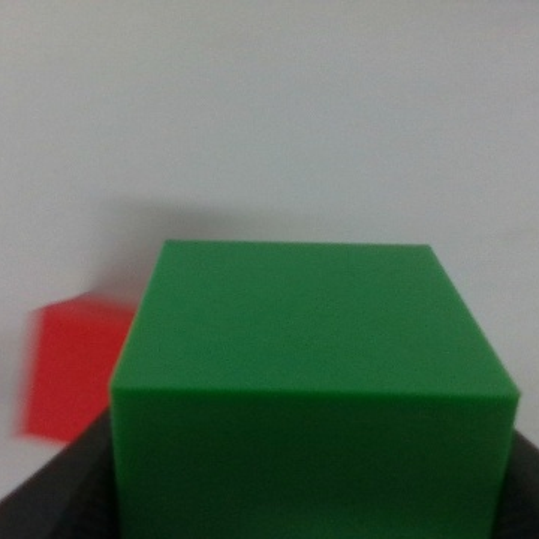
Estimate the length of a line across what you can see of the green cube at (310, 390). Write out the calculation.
Physical size ≈ 5.6 cm
Edges: (111, 390), (517, 390)
Size in pixels = 517 − 111 = 406 px
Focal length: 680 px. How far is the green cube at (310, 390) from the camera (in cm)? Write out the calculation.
Depth = focal length × physical size ÷ size in pixels = 680 × 5.6 ÷ 406 = 9.4 cm
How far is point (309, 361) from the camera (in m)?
0.098
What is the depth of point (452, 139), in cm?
28.4
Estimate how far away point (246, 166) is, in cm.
29.1
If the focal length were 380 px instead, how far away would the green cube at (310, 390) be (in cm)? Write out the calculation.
Depth = focal length × physical size ÷ size in pixels = 380 × 5.6 ÷ 406 = 5.2 cm
